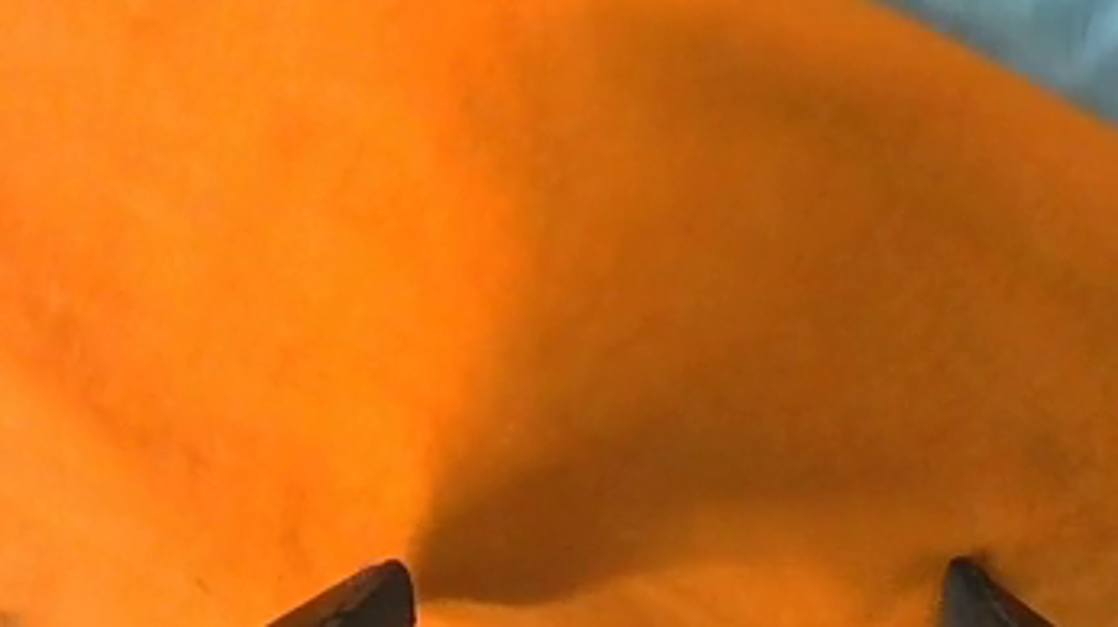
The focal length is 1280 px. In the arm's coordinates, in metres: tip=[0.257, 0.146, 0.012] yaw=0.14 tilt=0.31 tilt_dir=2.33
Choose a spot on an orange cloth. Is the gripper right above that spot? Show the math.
Orange cloth: pixel (227, 172)
Where the gripper would land: (673, 587)
Offset right in the picture ~ -0.046 m
Offset up in the picture ~ 0.048 m
Picture right, in the arm's axes = (cos(yaw), sin(yaw)) = (cos(0.14), sin(0.14)) = (0.990, 0.140)
Picture up, in the arm's axes = (-sin(yaw), cos(yaw)) = (-0.140, 0.990)
Move = offset right * picture right + offset up * picture up = -0.046 * (0.990, 0.140) + 0.048 * (-0.140, 0.990) = (-0.052, 0.041) m
Goal = tip + move = (0.257, 0.146) + (-0.052, 0.041) = (0.205, 0.187) m
Length of the move = sqrt((-0.052)**2 + 0.041**2) = 0.066 m
Lined up (within 0.02 m)? 0.066 >= 0.02, so no
